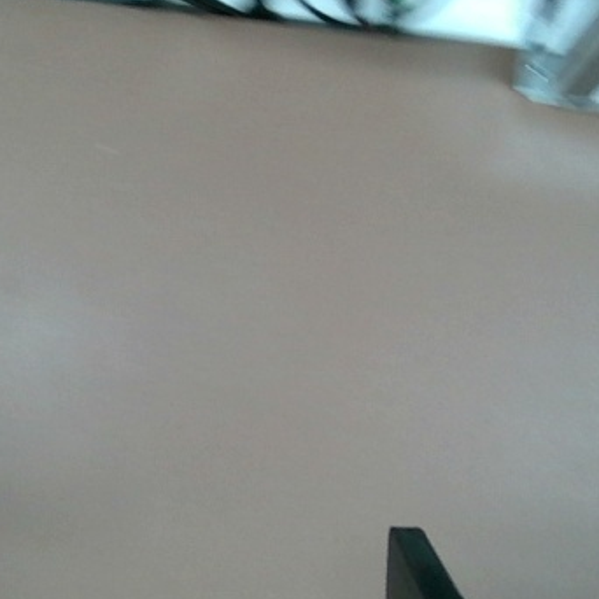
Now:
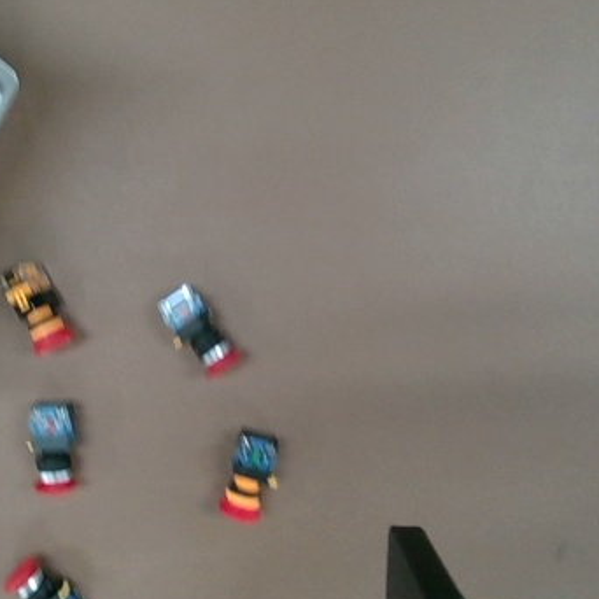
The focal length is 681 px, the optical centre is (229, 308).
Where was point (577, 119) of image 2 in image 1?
[370, 398]
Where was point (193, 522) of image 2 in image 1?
out of view
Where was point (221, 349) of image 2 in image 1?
out of view
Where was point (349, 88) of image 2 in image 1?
[119, 313]
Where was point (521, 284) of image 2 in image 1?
[273, 583]
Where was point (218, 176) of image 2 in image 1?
out of view
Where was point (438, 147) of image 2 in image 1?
[204, 397]
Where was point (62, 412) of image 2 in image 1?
out of view
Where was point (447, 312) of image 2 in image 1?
[177, 597]
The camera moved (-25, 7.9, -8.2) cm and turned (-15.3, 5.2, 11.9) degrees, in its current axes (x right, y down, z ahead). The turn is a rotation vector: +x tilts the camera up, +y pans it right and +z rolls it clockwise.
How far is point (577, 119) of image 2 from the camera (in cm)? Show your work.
Same point in image 1: (370, 398)
Lens distortion: small
Without the rotation = (370, 398) rotated by (15.3, -5.2, -11.9) degrees = (304, 192)
Disparity in x = 304 - 577 = -273 px
Pixels from centre = 304 - 229 = 75 px
Depth = (focal length * move right - pixels from centre * move ahead) / disparity = (681 * (-25) - 75 * (-8.2)) / (-273) = (-17025 - (-615)) / (-273) = -16410 / (-273) = 60.1 cm
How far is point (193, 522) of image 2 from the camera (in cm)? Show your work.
Same point in image 1: out of view, so can't triangulate
Depth ~ 62.9 cm
